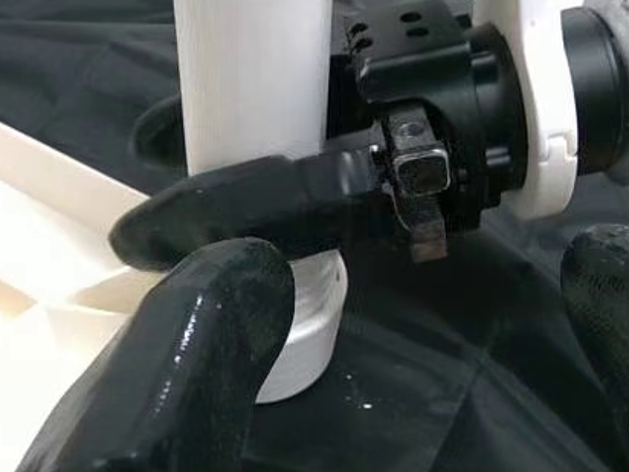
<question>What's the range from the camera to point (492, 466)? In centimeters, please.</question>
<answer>18.8 centimeters</answer>
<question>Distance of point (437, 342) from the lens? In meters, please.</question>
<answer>0.223 meters</answer>
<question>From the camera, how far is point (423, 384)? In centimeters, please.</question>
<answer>20.9 centimeters</answer>
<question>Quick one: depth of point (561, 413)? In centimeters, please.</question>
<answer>20.3 centimeters</answer>
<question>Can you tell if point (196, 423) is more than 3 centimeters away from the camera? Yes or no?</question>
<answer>yes</answer>
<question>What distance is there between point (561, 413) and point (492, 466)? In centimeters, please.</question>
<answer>3.4 centimeters</answer>
